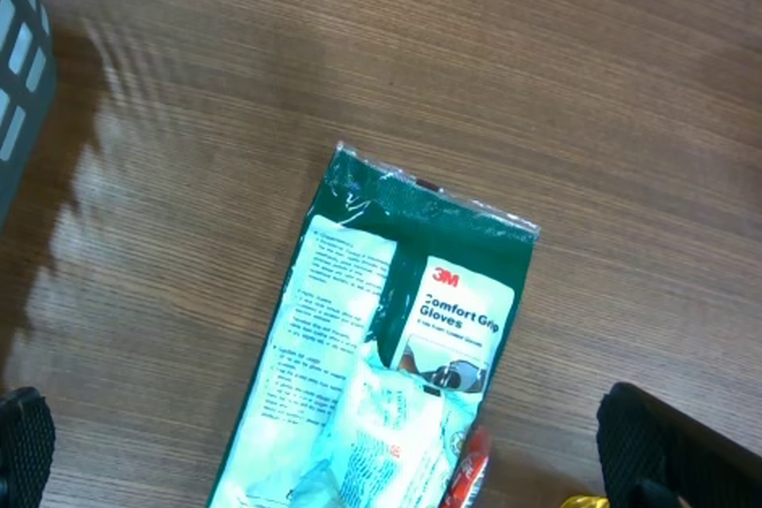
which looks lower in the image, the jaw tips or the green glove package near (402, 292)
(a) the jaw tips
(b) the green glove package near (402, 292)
(a)
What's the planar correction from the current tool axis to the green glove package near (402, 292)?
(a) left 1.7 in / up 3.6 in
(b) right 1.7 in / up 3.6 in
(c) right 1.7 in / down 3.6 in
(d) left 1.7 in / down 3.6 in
(c)
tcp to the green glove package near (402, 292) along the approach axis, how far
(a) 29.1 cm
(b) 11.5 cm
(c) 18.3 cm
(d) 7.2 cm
(c)
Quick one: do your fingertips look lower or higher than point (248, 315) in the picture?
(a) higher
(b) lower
(b)
